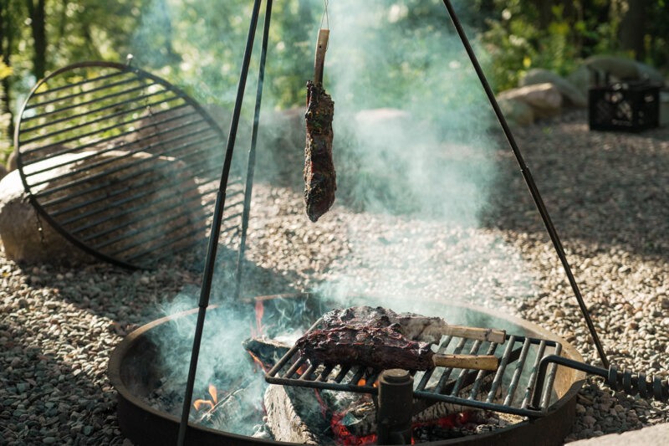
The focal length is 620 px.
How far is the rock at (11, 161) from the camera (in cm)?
765.6
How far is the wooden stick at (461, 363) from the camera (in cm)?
277.0
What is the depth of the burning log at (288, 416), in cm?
303.5
